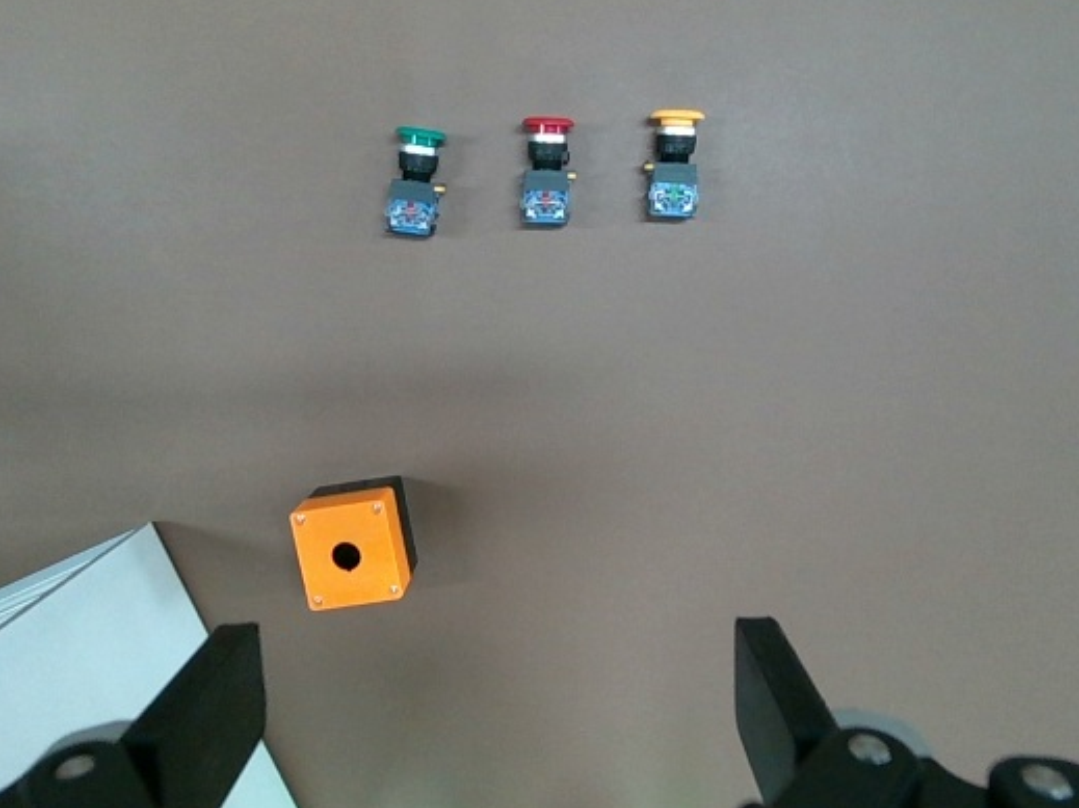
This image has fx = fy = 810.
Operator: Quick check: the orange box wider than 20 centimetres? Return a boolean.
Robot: false
